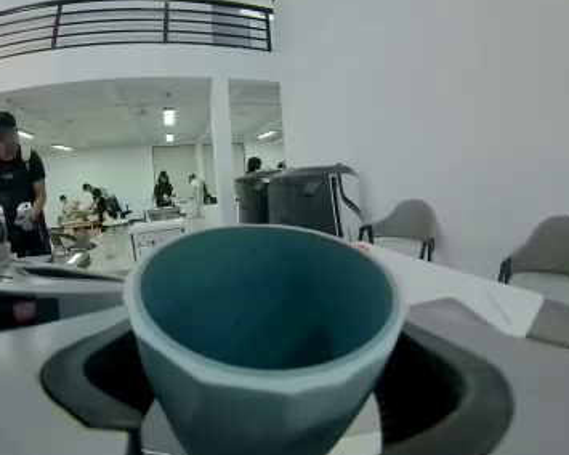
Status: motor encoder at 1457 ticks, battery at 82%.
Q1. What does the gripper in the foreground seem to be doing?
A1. Holding or grasping a cup

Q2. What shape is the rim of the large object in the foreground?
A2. Its rim is round.

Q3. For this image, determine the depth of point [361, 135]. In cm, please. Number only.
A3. 191

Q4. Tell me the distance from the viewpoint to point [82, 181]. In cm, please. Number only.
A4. 486

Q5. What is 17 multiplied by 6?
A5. 17 multiplied by 6 is 102.

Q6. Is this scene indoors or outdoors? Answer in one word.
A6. Indoors

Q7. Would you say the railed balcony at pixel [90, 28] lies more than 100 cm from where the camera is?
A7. yep

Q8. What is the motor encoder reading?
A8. 1457 ticks

